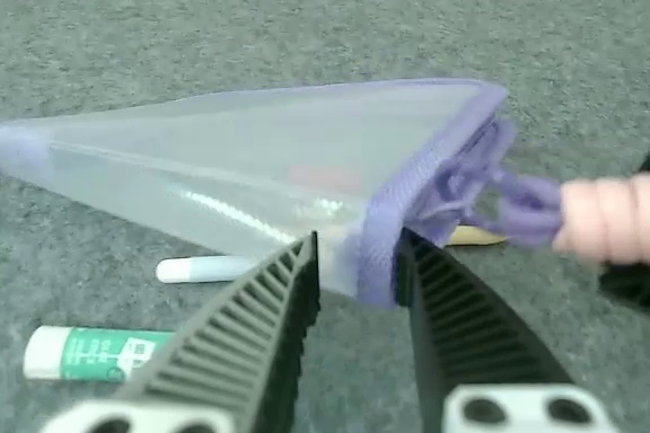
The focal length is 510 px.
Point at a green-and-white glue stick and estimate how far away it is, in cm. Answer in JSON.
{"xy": [86, 353], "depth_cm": 19.2}
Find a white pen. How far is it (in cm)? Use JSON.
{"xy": [209, 266], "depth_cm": 23.9}
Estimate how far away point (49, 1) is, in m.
0.38
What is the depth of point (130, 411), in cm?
7.0
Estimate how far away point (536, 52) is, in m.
0.45
